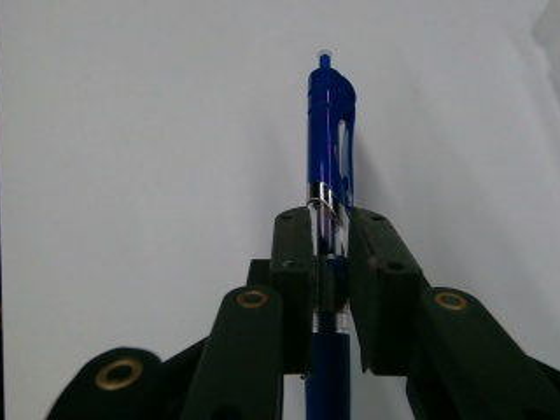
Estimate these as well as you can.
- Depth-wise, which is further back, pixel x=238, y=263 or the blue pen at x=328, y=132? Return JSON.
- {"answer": "pixel x=238, y=263"}
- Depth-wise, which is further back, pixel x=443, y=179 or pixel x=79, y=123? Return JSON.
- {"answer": "pixel x=79, y=123"}
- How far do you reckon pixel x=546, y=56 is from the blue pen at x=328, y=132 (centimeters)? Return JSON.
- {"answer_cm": 15.0}
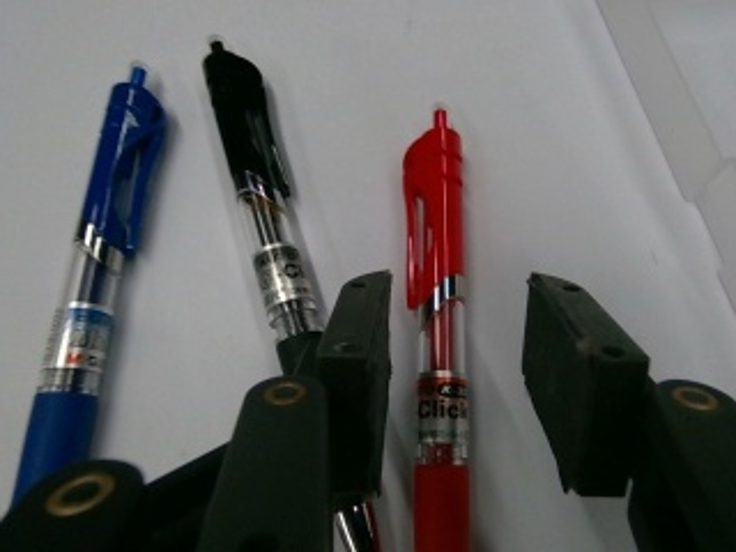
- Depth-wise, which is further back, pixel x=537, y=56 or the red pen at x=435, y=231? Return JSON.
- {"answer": "pixel x=537, y=56"}
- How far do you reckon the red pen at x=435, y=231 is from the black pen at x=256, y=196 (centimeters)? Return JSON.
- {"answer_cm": 4.7}
